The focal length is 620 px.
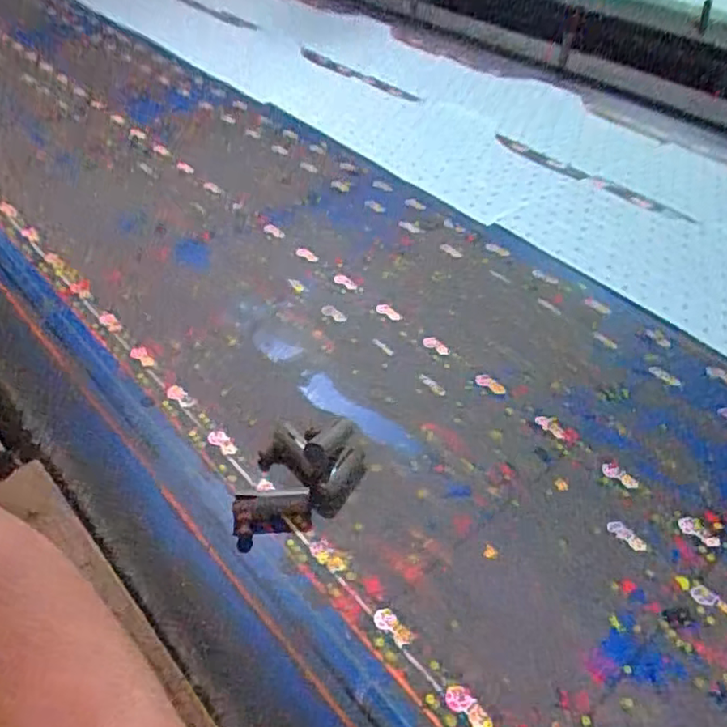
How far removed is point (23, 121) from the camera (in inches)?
41.11

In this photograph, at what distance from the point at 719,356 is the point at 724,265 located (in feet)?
0.673

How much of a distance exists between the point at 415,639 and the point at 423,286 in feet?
1.349

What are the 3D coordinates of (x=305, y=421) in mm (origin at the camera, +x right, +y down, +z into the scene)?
(-54, 54, 581)

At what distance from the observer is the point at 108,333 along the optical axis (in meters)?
0.679

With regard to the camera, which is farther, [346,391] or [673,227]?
[673,227]

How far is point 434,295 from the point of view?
2.407 ft

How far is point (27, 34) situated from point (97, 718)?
144.3 cm

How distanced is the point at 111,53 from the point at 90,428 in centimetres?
97.0

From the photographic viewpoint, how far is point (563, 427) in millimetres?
606

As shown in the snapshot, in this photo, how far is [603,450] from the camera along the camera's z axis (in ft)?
1.926

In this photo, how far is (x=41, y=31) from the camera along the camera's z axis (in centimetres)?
127.8

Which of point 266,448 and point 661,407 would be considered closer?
point 266,448

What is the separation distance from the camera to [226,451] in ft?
1.870

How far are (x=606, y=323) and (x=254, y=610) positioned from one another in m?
0.500

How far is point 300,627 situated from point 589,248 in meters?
0.610

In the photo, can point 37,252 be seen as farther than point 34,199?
No

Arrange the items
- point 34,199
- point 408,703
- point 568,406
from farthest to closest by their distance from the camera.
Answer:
point 34,199
point 568,406
point 408,703

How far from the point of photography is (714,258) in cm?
82.3

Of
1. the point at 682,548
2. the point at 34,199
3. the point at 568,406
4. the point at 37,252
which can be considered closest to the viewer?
the point at 682,548

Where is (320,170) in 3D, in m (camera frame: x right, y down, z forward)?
(-0.066, -0.299, 0.956)

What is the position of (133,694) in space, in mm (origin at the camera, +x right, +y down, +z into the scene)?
(-112, 162, 303)

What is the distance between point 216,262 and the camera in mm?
774
